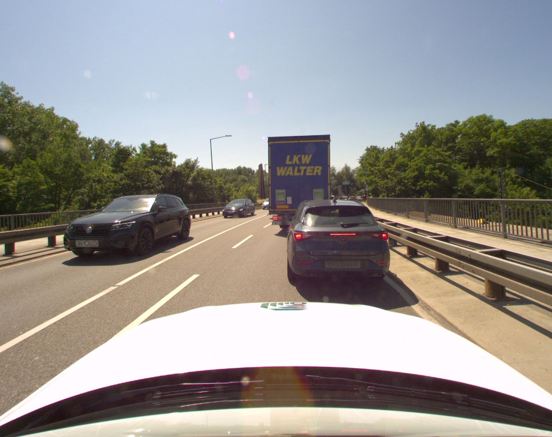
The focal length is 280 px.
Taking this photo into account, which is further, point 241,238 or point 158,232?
point 241,238

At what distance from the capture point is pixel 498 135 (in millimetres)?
49822

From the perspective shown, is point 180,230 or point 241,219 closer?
point 180,230

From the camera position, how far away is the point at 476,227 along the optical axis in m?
8.26

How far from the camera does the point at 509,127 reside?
5272 centimetres

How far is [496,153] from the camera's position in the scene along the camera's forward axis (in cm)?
5070

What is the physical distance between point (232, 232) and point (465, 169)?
52.2 m

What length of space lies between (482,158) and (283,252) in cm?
6764

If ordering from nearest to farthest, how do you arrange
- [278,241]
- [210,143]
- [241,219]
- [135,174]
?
[278,241] → [241,219] → [135,174] → [210,143]

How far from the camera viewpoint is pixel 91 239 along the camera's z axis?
7463 mm

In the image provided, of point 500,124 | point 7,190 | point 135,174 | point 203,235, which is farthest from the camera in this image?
point 500,124

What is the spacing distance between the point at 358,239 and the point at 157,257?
5.41 metres

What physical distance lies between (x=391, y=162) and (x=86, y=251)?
51183mm

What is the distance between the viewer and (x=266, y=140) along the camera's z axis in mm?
11564

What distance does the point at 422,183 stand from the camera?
4069 centimetres

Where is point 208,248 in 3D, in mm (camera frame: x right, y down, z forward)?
(-2043, 869, 8735)

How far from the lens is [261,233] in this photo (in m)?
12.1

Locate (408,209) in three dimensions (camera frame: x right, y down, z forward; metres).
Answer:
(6.65, -0.49, 14.11)

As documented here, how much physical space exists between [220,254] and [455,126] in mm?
72639

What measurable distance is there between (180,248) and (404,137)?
217ft

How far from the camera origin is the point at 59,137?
5650cm

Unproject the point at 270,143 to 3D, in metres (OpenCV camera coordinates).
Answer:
(-0.21, -3.12, 11.63)

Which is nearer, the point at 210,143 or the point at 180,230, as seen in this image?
the point at 180,230
